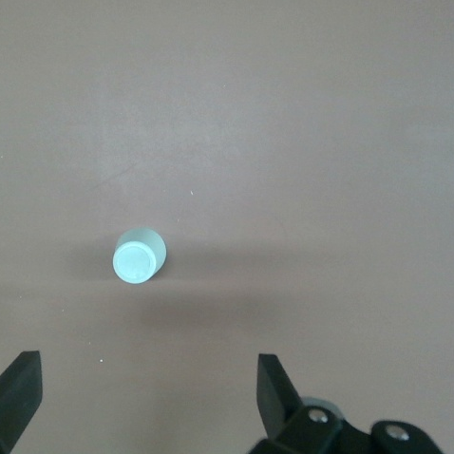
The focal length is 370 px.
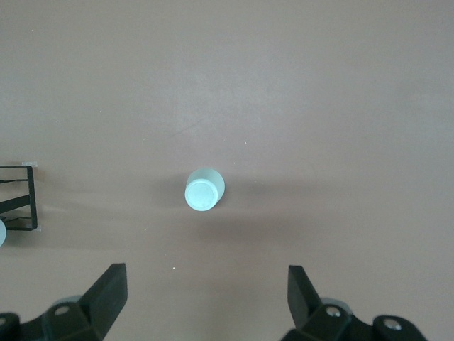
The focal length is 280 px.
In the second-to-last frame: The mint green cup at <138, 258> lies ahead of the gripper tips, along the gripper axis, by 308 millimeters.
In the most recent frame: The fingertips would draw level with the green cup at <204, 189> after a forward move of 297 millimeters.
